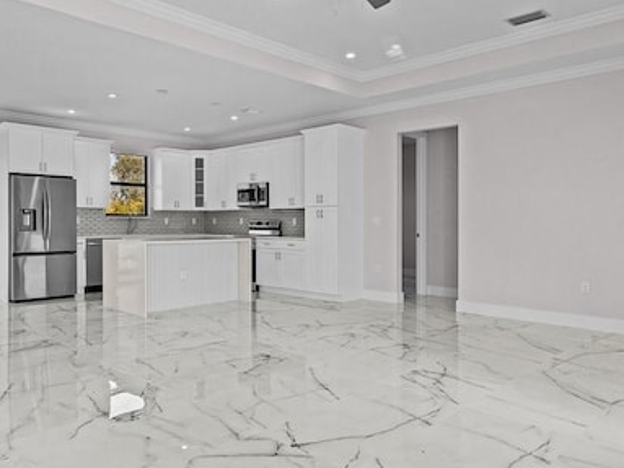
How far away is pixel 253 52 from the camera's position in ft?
17.1

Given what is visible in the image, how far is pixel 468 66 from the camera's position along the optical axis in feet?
18.8

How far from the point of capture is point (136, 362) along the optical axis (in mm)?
3896

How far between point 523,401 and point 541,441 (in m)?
0.58

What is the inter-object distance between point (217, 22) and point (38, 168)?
12.9 ft

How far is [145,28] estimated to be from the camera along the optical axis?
14.0ft

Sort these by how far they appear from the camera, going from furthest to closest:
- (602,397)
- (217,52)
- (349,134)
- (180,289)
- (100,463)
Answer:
(349,134)
(180,289)
(217,52)
(602,397)
(100,463)

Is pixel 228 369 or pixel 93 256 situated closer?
pixel 228 369

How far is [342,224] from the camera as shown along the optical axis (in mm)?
7291

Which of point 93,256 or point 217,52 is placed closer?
point 217,52

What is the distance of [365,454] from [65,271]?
6038 mm

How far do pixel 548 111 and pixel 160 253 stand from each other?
454 centimetres

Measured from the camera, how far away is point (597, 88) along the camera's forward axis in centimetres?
553

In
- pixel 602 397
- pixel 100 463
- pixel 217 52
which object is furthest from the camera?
pixel 217 52

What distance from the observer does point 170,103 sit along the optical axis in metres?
6.80

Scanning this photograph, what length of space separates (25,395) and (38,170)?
4797 mm

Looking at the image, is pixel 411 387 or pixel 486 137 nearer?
pixel 411 387

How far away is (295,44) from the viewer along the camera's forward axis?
17.5 ft

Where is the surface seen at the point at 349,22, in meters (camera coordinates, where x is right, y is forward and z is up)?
(0.32, 4.75, 1.91)

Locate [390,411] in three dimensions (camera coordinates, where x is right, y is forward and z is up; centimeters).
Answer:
(43, 307, -101)

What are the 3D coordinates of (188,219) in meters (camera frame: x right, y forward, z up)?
(-2.35, 9.66, 0.28)

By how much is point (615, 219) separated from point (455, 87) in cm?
216

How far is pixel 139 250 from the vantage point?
19.4ft
